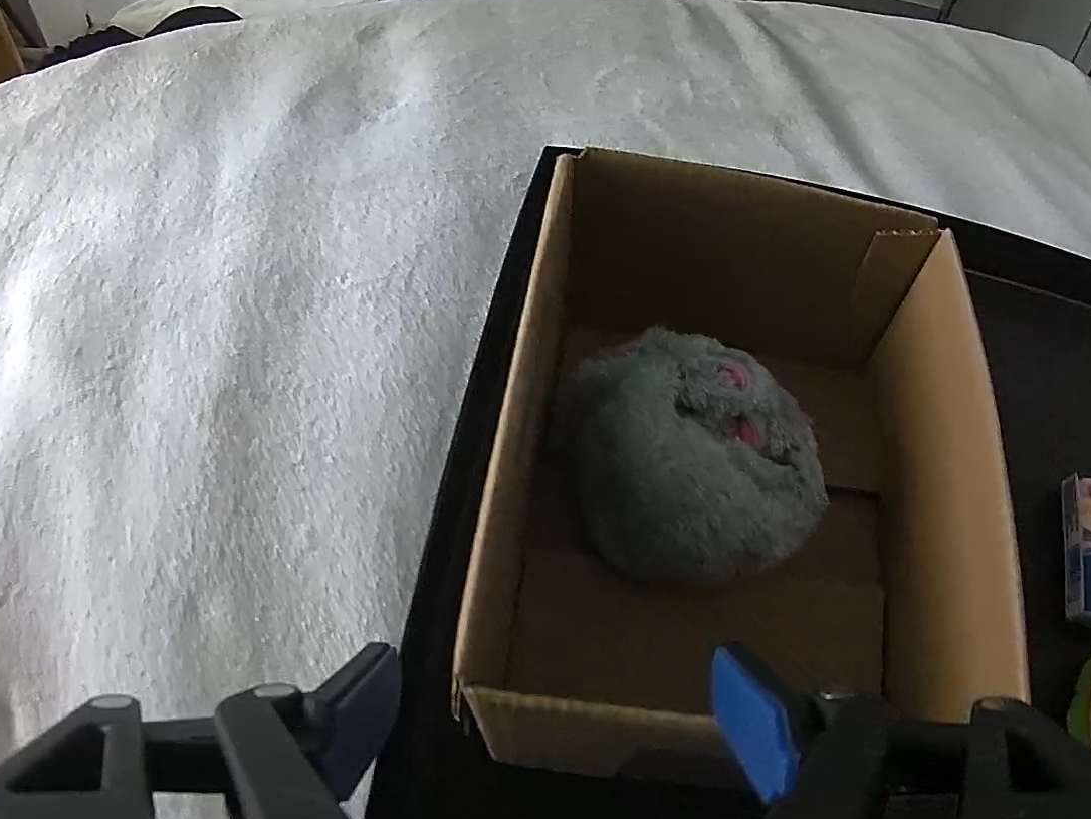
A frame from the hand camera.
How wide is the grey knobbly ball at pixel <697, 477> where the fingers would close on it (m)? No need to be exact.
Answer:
about 0.08 metres
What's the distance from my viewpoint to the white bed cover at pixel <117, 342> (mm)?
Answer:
about 322 millimetres
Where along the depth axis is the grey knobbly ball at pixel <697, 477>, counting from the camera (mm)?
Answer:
about 216 millimetres
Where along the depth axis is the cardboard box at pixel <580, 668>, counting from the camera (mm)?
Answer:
about 242 millimetres
